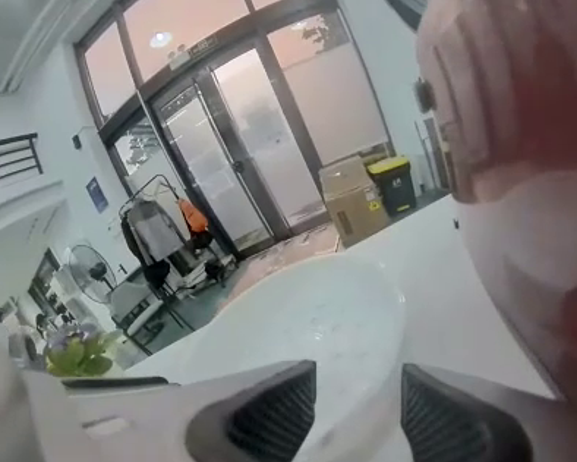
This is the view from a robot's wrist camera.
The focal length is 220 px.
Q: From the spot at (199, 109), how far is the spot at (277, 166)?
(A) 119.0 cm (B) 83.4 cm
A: (A)
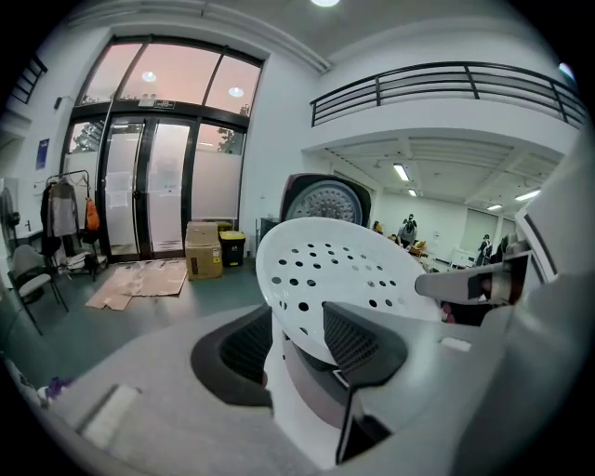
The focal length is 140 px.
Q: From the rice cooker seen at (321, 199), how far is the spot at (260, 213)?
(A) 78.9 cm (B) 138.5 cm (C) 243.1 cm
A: (C)
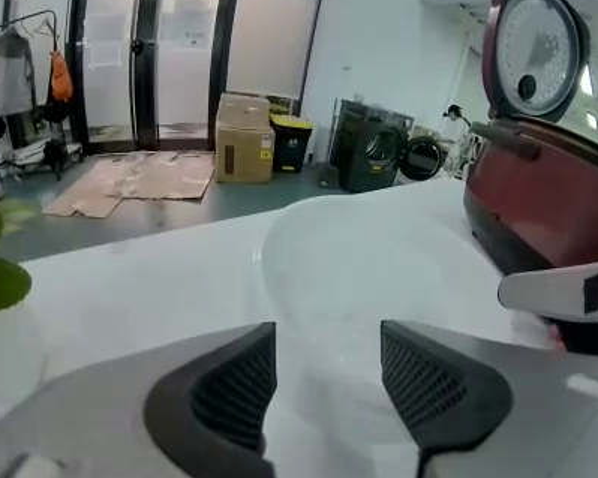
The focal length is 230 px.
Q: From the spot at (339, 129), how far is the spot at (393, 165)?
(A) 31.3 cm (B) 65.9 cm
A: (B)
